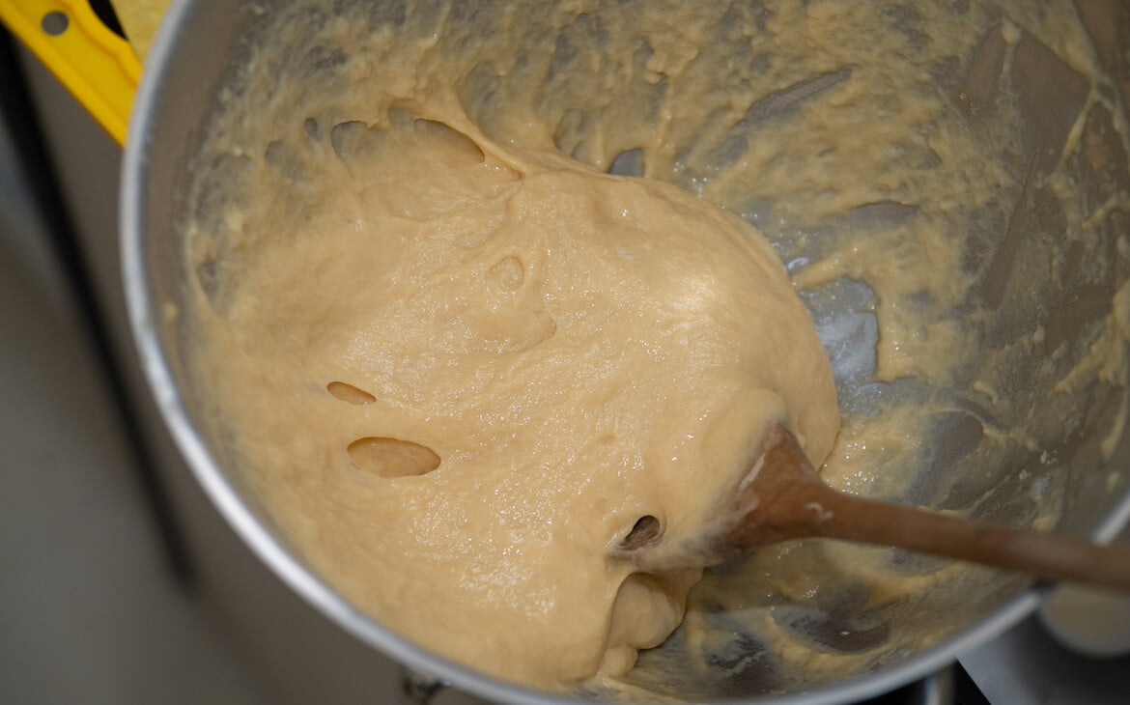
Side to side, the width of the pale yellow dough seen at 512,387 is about 17.0cm.
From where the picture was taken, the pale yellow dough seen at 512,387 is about 39.0cm away.
